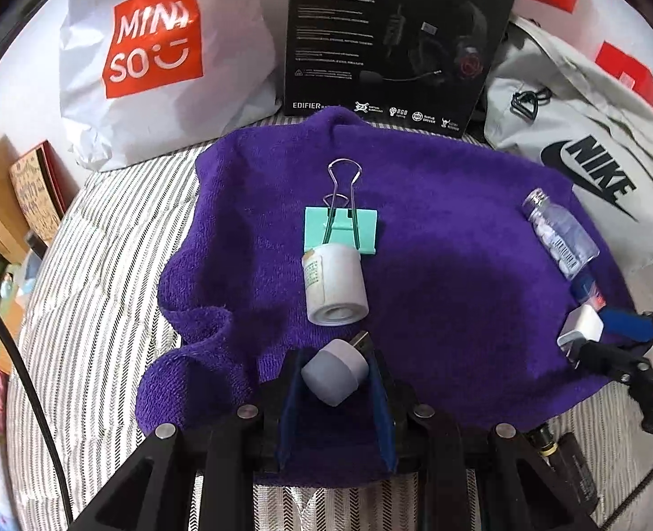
Say the depth of the grey plug adapter seen at (333, 373).
(1) 3 inches (2) 4 inches
=> 2
Next: the white tape roll seen at (335, 289) or the teal binder clip seen at (340, 233), which is closer to the camera?
(1) the teal binder clip (2) the white tape roll
=> 2
How far does point (169, 286) lie from the point of view of this shot?
(1) 4 inches (2) 25 inches (3) 14 inches (4) 7 inches
=> 1
The purple towel seen at (450, 211) vs point (398, 401): how much deeper into the scene is the first?
(1) 2 inches (2) 4 inches
=> 2
What's the distance between point (113, 261) and the grey plug adapter seen at (333, 373)?
(1) 7 inches (2) 4 inches
=> 1
From where the camera is, is point (366, 431) the more distant one compared to point (561, 283)?
(1) Yes (2) No
=> 2
Estimate the camera's range to point (289, 518).
(1) 1 inch (2) 3 inches (3) 2 inches (4) 6 inches
=> 2
